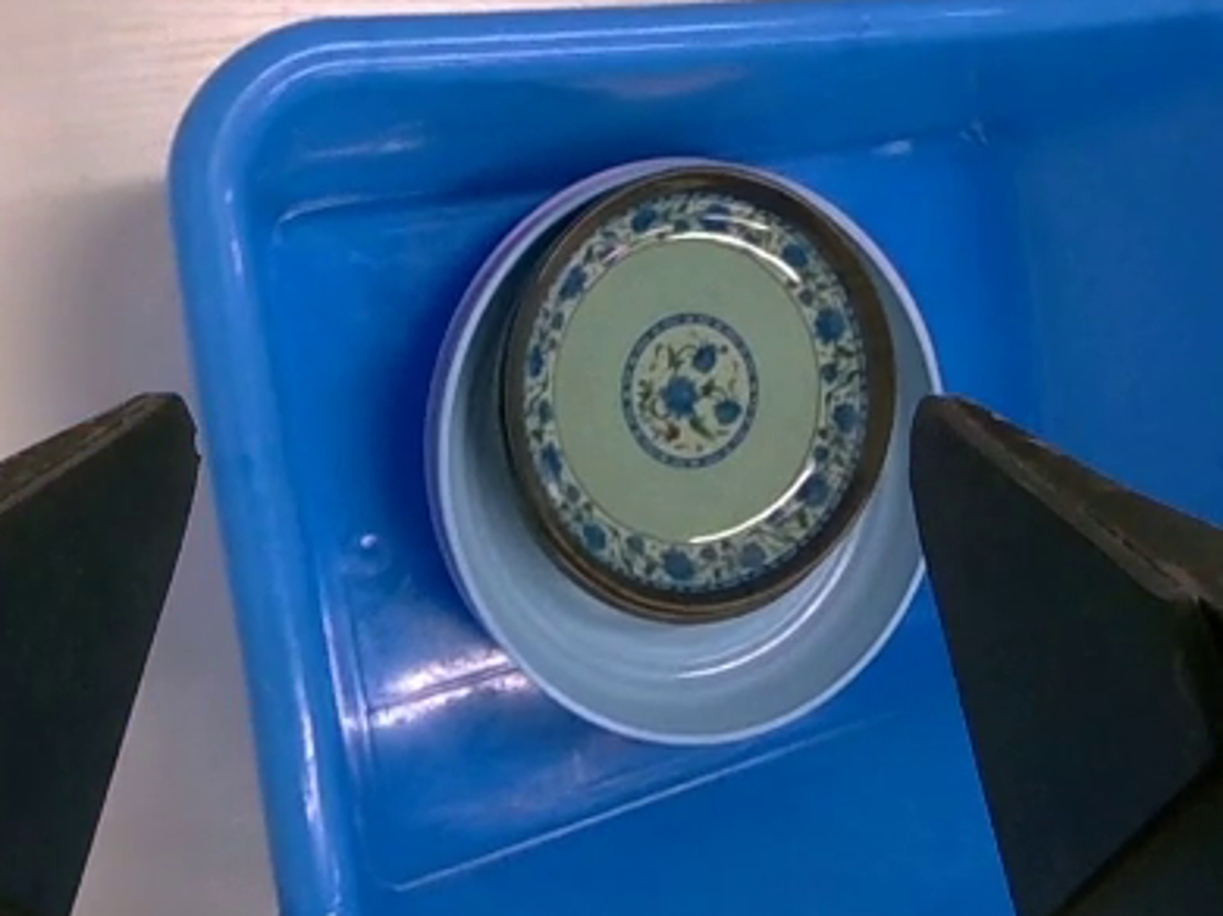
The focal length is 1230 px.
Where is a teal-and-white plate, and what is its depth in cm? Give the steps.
Pixel: (704, 346)
Edges: (617, 190), (778, 592)
Apparent span = sqrt((778 - 617)^2 + (592 - 190)^2) = 433 px
Real span: about 15.0 cm
Distance from the camera = focal length * real span / apparent span = 1230 * 15.0 / 433 = 42.6 cm
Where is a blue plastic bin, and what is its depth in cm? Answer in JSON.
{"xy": [1080, 164], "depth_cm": 51.0}
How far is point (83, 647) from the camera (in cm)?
11.5
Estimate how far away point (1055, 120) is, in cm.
51.0
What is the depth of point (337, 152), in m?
0.353
